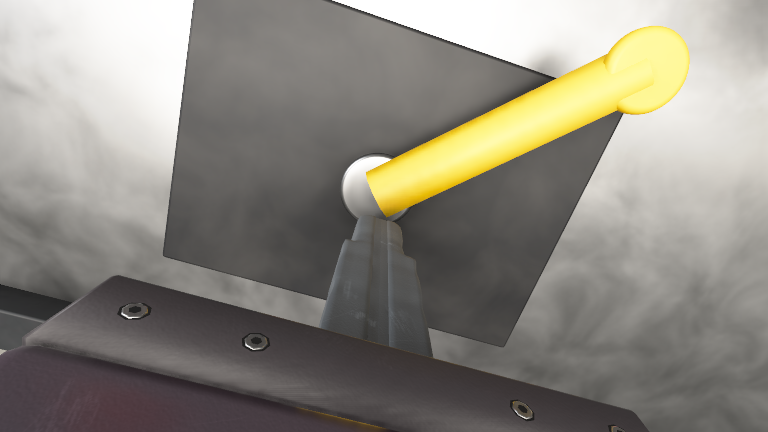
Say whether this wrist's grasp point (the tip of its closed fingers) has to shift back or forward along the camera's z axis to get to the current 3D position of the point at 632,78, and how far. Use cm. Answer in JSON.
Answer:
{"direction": "back", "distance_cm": 2.8}

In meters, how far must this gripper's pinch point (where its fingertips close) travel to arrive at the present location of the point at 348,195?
0.028

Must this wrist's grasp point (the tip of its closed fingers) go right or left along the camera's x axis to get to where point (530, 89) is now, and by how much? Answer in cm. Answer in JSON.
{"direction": "right", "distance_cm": 7.9}

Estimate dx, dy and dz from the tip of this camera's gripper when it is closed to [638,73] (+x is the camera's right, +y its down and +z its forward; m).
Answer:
(0.112, -0.072, -0.029)

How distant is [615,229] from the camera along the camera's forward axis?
265 millimetres

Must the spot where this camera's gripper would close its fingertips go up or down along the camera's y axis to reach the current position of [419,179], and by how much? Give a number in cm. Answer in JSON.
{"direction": "up", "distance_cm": 2.9}

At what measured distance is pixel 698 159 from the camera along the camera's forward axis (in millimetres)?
248

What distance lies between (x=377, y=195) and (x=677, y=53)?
0.140m

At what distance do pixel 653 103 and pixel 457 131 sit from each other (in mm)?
85

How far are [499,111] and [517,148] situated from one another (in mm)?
19

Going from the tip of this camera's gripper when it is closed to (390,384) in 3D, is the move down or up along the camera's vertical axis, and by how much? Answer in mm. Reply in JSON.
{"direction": "down", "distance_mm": 18}

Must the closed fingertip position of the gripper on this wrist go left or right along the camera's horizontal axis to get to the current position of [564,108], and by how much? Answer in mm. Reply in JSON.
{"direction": "right", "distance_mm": 83}

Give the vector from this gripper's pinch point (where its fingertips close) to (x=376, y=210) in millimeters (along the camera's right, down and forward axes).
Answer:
(1, -15, 11)

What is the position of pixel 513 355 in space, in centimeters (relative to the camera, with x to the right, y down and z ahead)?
(10.6, 11.4, 30.3)

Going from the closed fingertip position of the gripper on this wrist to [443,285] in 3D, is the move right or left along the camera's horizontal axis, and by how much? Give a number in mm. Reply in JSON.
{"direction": "right", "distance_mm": 41}

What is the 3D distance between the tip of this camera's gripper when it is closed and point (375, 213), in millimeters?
17

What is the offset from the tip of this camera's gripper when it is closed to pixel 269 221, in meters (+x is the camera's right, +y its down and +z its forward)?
(-0.060, -0.009, 0.026)

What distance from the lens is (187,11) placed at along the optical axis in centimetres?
22.0

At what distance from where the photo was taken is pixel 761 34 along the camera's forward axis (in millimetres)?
223

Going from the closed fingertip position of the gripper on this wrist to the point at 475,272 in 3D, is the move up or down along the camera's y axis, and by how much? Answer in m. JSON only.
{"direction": "down", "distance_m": 0.022}
